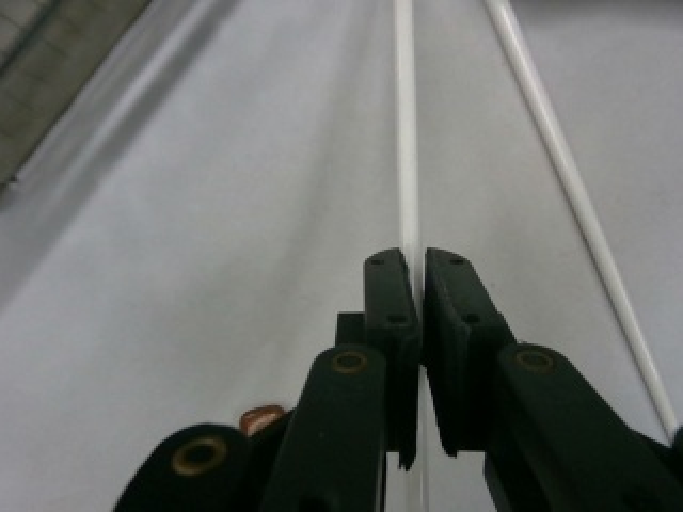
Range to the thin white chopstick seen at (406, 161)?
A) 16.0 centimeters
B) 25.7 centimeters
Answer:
A
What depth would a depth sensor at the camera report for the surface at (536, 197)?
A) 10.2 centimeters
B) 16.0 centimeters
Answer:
B
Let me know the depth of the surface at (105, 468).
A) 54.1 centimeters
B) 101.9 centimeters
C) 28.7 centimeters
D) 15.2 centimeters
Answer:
D
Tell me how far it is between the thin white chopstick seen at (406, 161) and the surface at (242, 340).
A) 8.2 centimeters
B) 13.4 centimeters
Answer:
A
